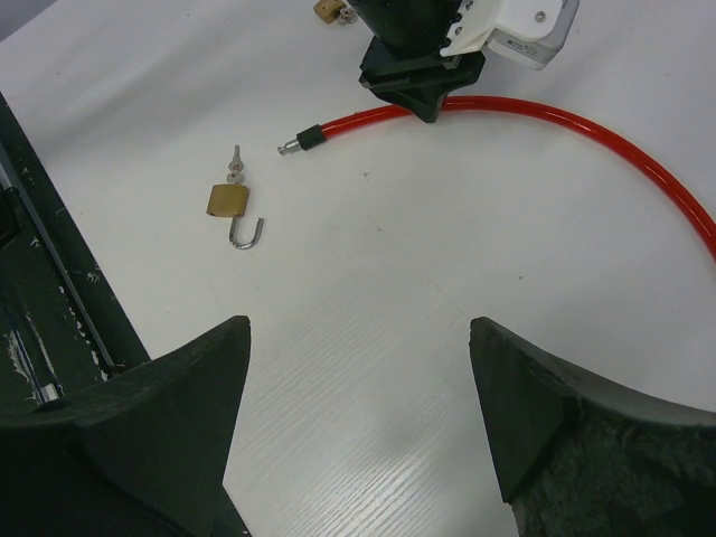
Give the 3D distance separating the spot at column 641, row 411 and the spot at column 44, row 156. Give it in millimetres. around 649 millimetres
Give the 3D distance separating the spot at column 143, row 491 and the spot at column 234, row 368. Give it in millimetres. around 55 millimetres
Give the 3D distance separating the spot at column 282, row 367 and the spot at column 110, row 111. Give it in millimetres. around 397 millimetres
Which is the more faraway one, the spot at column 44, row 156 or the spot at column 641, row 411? the spot at column 44, row 156
